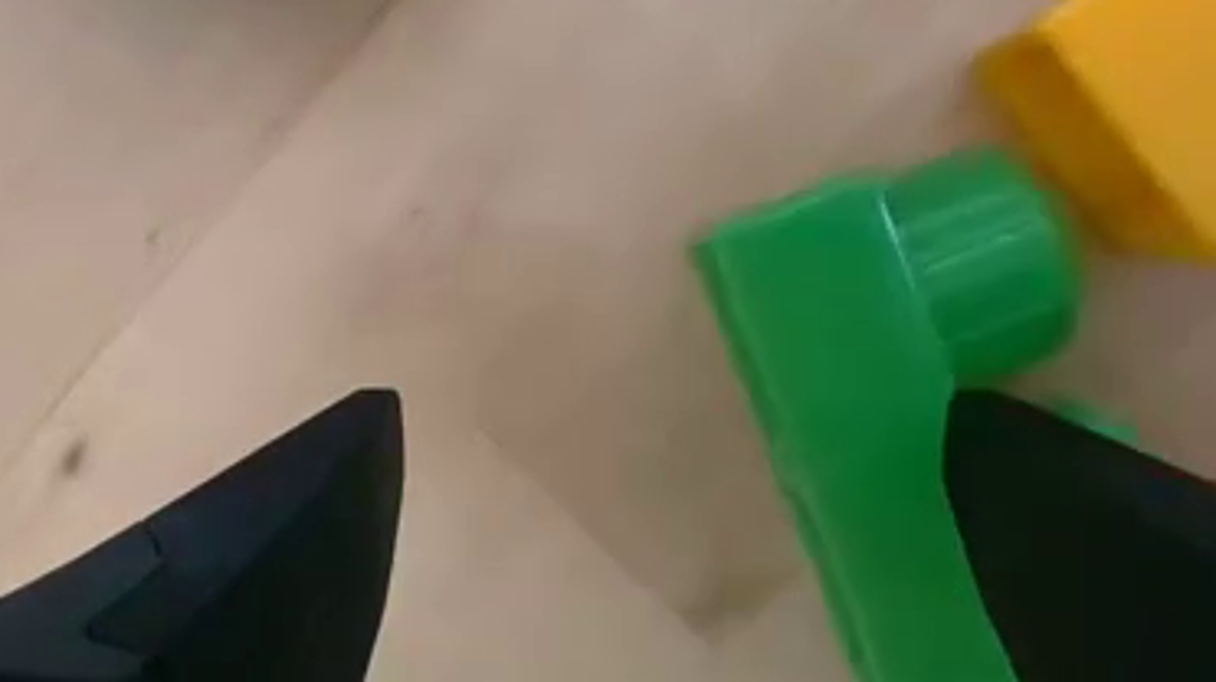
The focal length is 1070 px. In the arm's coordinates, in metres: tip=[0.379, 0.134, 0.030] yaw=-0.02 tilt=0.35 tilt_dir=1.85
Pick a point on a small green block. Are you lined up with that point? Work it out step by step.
Small green block: at (873, 375)
Spot straight below the gripper: (672, 403)
Gap right in the image ≈ 0.021 m
Gap up in the image ≈ 0.007 m
Image right, in the arm's axes = (cos(yaw), sin(yaw)) = (cos(-0.02), sin(-0.02)) = (1.000, -0.020)
Image up, in the arm's axes = (-sin(yaw), cos(yaw)) = (0.020, 1.000)
Move = gap right × image right + gap up × image up = 0.021 × (1.000, -0.020) + 0.007 × (0.020, 1.000) = (0.021, 0.007) m
Target = tip + move = (0.379, 0.134) + (0.021, 0.007) = (0.400, 0.141) m
Length of the move = √(0.021² + 0.007²) = 0.022 m
Lined up (within 0.02 m)? 0.022 ≥ 0.02, so no
